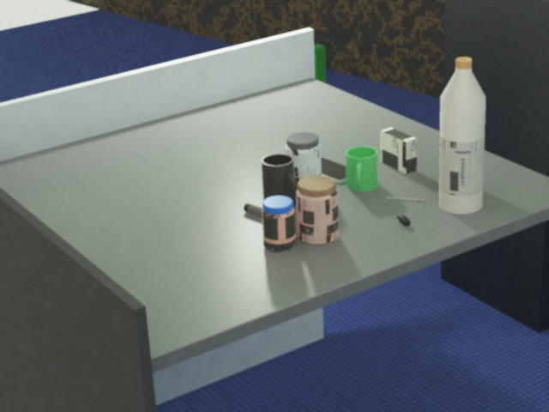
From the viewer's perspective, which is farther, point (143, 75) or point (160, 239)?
point (143, 75)

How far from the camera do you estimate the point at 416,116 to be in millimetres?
5201

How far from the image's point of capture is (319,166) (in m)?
2.532

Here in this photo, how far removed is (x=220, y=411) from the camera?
3248mm

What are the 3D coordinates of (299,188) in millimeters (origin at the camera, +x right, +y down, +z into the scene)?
(48, -34, 2282)

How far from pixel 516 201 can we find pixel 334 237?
410 millimetres

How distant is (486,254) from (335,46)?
2.327m

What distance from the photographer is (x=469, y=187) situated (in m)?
2.389

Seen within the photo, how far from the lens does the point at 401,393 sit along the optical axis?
328.6cm

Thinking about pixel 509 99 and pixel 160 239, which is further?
pixel 509 99

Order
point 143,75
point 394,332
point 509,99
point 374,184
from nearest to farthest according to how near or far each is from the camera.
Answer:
1. point 374,184
2. point 143,75
3. point 509,99
4. point 394,332

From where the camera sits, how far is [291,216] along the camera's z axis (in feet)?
7.441

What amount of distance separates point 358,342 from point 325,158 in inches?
38.71

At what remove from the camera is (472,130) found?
2338mm

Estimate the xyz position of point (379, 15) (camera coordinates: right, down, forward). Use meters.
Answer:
(0.482, -0.871, 5.481)

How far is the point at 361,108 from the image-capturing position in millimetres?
2986

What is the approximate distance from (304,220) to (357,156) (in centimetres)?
32.5
